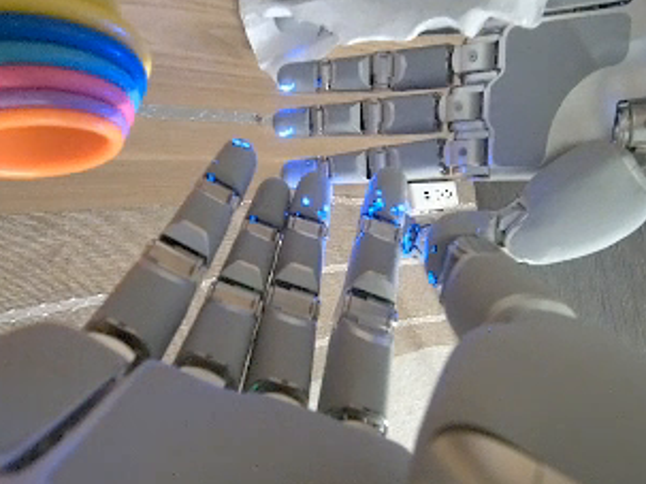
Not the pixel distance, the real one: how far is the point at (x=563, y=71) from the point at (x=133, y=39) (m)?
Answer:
approximately 0.172 m
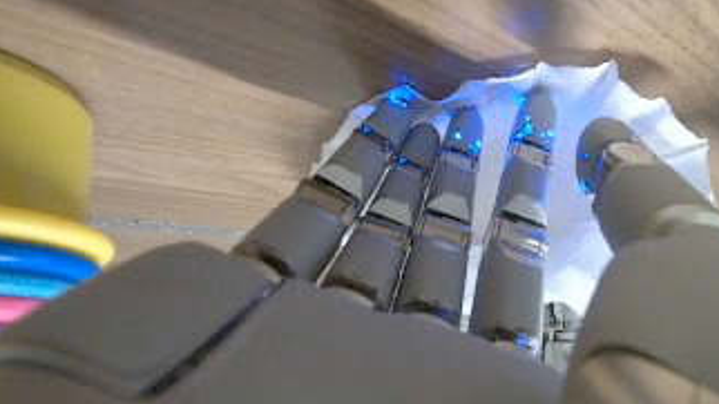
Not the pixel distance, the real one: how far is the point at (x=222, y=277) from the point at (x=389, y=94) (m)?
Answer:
approximately 0.101 m
